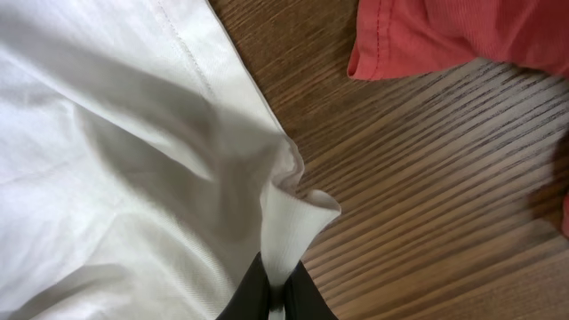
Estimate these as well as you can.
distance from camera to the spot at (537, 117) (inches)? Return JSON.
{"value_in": 5.7}
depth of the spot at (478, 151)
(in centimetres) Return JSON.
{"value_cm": 15.3}
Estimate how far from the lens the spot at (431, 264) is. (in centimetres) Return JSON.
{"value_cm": 18.5}
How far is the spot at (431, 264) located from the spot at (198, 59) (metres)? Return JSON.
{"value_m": 0.185}
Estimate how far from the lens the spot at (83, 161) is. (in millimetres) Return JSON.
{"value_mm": 160}
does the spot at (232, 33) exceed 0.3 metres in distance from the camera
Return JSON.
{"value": false}
